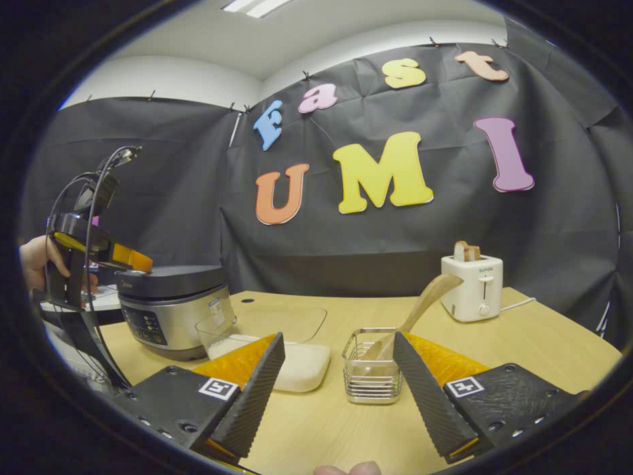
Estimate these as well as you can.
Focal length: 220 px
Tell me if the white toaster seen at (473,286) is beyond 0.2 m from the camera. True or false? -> True
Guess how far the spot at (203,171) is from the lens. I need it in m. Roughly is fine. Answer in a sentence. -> It's about 1.20 m away.
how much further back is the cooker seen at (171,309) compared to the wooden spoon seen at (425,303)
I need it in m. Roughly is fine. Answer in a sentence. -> The cooker seen at (171,309) is 0.08 m farther back.
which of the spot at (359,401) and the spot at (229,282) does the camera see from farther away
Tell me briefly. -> Looks like the spot at (229,282).
